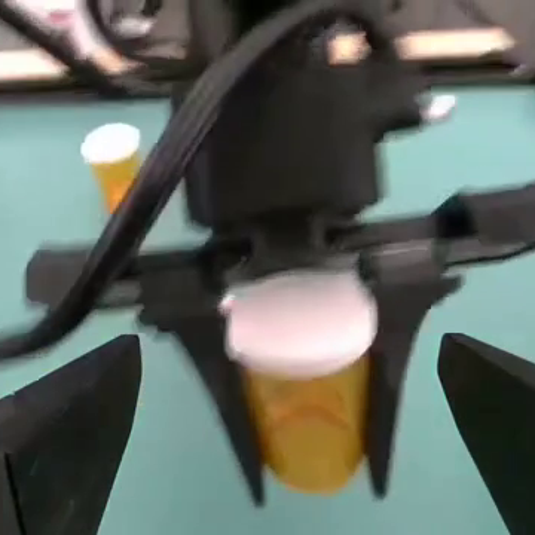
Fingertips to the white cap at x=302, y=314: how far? approximately 2.6 centimetres
